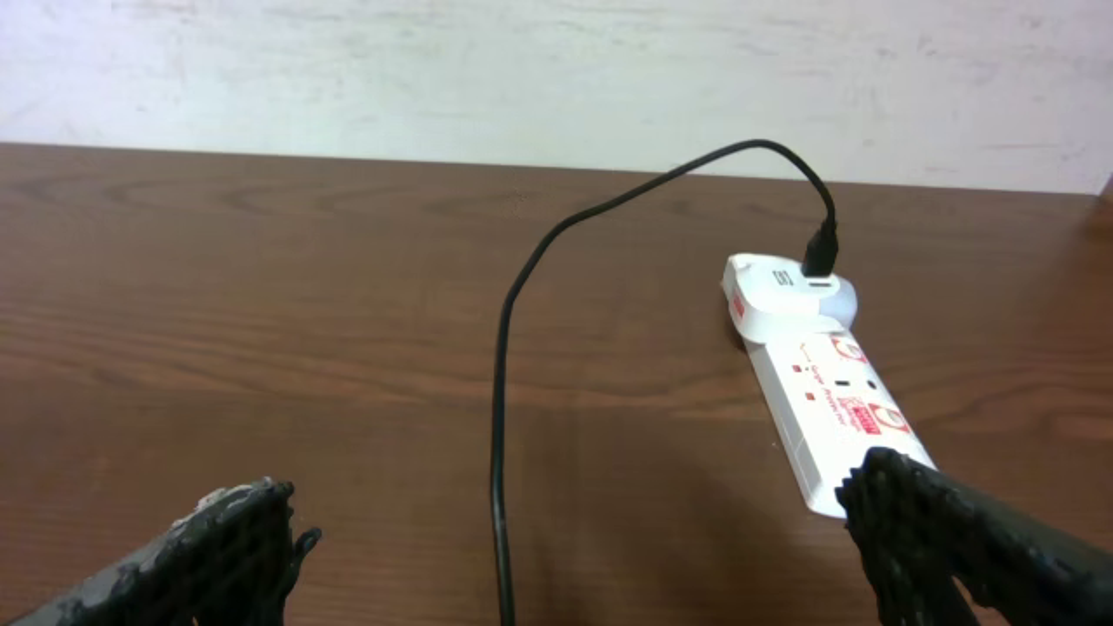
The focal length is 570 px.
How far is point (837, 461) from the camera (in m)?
0.259
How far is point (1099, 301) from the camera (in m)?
0.425
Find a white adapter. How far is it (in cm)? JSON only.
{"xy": [832, 406], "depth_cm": 28.4}
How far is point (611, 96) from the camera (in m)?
0.554
